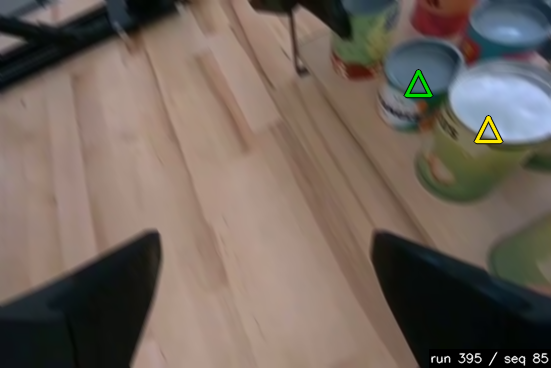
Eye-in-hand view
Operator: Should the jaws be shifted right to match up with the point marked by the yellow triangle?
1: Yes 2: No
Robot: 1
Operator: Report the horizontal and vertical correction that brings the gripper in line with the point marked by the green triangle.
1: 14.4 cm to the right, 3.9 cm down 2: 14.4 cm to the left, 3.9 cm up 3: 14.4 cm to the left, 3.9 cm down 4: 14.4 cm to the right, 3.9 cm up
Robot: 4
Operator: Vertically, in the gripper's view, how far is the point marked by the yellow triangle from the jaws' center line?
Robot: 1.6 cm up.
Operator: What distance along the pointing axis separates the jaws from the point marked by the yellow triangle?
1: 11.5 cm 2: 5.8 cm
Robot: 1
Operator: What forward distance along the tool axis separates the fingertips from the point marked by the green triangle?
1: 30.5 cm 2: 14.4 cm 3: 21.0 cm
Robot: 3
